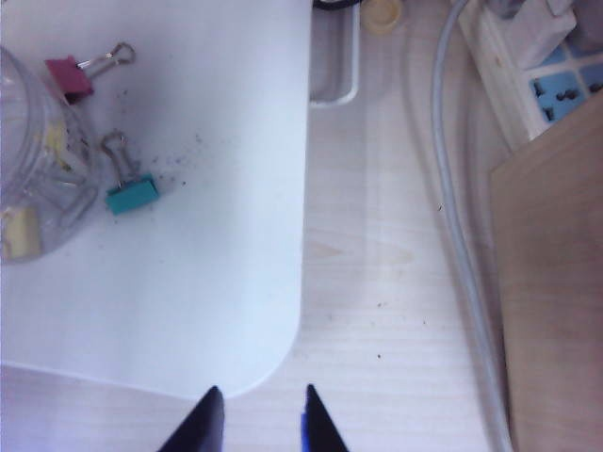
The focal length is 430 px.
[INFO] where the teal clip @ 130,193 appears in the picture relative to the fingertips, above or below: above
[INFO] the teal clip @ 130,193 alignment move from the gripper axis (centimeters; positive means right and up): [-8.9, -2.5]
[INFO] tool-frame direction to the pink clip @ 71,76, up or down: up
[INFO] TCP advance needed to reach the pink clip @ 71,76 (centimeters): 19.3
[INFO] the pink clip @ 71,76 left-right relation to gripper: left
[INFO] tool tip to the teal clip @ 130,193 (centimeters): 17.0
